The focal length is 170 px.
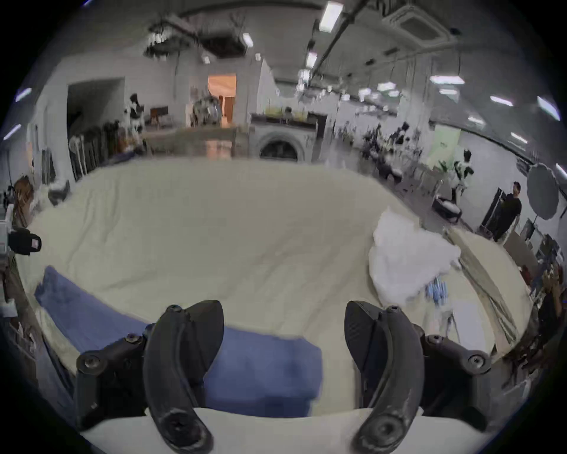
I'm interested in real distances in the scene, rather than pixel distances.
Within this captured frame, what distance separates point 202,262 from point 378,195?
0.818 meters

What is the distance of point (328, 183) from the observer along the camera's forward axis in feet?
2.462

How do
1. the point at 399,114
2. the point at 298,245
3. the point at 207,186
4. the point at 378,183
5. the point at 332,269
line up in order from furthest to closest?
the point at 399,114, the point at 378,183, the point at 207,186, the point at 298,245, the point at 332,269

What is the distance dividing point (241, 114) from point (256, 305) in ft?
21.628

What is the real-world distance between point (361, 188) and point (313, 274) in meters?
0.645

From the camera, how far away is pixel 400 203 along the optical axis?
0.740 meters

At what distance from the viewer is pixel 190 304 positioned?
24.0 centimetres

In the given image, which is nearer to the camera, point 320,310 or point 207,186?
point 320,310

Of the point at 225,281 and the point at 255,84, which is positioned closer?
the point at 225,281

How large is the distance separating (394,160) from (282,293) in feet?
14.835

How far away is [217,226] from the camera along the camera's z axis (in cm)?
40.7

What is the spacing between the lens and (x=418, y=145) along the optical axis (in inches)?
172.38

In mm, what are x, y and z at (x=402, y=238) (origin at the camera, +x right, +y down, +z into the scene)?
(363, 33, 428)

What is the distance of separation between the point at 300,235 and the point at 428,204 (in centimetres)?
420.5

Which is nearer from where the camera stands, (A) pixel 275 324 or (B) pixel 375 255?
(A) pixel 275 324

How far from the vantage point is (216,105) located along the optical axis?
1052mm

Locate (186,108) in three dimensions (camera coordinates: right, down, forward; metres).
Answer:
(-3.340, -4.073, 4.212)

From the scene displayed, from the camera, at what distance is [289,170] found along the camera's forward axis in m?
0.820

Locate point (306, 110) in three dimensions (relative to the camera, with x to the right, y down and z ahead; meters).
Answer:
(1.030, -5.227, 6.321)

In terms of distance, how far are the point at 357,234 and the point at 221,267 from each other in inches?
14.33

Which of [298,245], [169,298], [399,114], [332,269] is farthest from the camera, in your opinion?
[399,114]

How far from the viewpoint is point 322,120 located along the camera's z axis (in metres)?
6.467

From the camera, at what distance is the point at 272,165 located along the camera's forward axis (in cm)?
86.1
